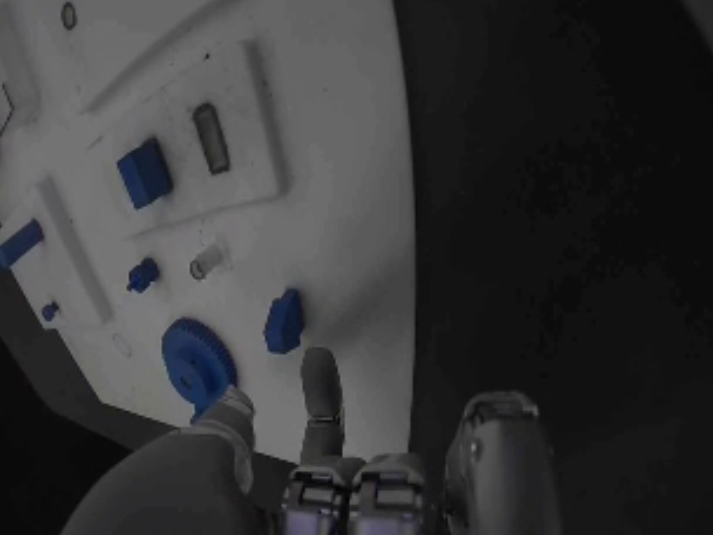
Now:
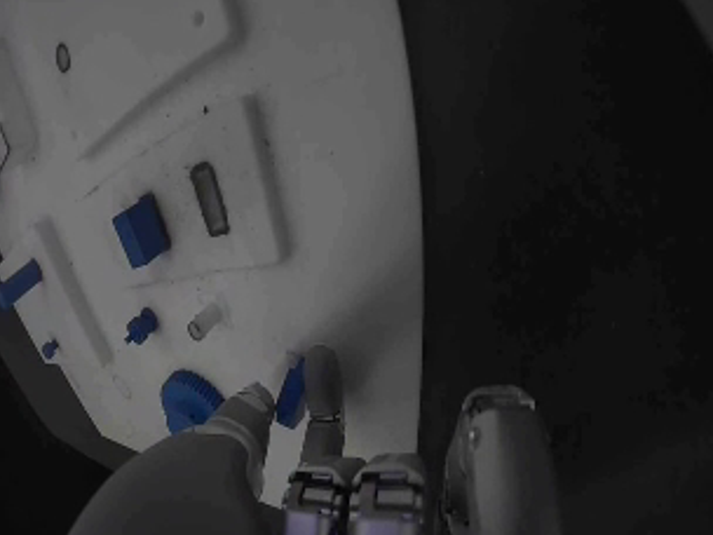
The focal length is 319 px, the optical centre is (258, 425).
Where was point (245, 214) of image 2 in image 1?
[245, 150]
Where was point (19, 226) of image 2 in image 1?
[19, 188]
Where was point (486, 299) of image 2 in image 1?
[476, 225]
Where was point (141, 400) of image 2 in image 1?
[142, 355]
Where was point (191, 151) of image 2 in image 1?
[193, 93]
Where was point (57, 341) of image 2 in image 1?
[57, 303]
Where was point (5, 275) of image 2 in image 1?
[4, 238]
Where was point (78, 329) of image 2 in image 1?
[78, 287]
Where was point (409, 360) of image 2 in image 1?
[404, 287]
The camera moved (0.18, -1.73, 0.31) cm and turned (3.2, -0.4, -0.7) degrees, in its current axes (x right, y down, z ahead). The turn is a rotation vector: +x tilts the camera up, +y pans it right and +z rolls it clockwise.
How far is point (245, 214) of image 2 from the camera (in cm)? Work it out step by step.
Same point in image 1: (245, 150)
Lens distortion: too large to triangulate
Depth by eye ≈ 10.8 cm
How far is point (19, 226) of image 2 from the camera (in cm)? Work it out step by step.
Same point in image 1: (19, 188)
Lens distortion: too large to triangulate
Depth by eye ≈ 20.6 cm
